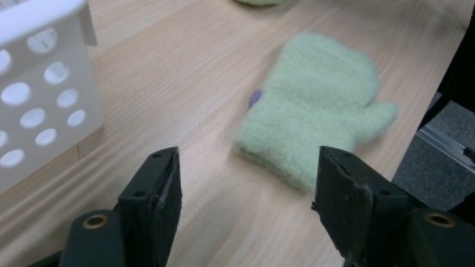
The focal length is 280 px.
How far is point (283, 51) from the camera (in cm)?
19.6
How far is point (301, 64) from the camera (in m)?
0.187
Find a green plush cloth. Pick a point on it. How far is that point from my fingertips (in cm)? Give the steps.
Where the fingertips would meet: pixel (251, 166), depth ≈ 11.4 cm
Green plush cloth: pixel (316, 111), depth ≈ 17.2 cm
Forward = object depth - fingertip depth = 17.2 - 11.4 = 5.8 cm
Right of the fingertips ≈ 4.4 cm
Down from the fingertips ≈ -2.9 cm
Total distance = √(forward² + right² + down²) = √(5.8² + 4.4² + (-2.9)²) = 7.8 cm
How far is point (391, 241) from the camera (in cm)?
7.0
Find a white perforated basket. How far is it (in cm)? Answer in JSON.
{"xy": [27, 111], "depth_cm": 10.5}
